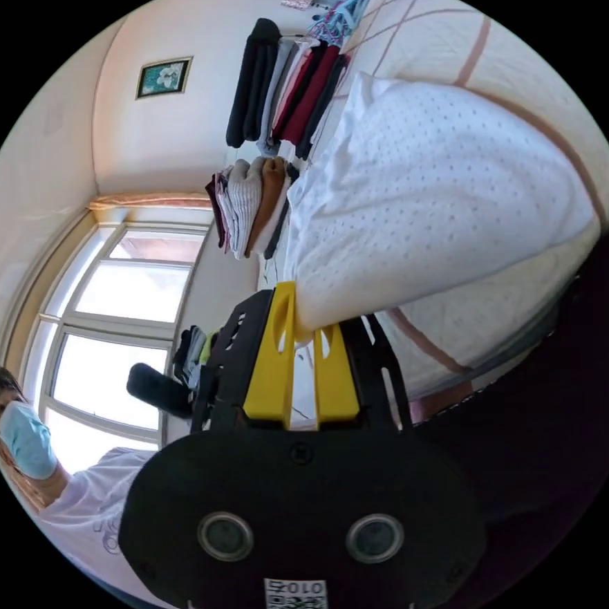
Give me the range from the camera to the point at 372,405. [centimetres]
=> The camera depth at the point at 372,405 is 6.0 centimetres.
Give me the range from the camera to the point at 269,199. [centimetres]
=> The camera depth at the point at 269,199 is 62.1 centimetres.
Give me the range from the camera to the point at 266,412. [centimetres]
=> The camera depth at the point at 266,412 is 5.9 centimetres.
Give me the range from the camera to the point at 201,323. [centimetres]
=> The camera depth at the point at 201,323 is 127.0 centimetres.
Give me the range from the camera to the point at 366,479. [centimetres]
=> The camera depth at the point at 366,479 is 3.7 centimetres.
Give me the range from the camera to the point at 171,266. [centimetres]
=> The camera depth at the point at 171,266 is 165.4 centimetres.
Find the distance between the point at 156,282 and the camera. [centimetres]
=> In camera coordinates, the point at 156,282 has a depth of 155.3 centimetres.
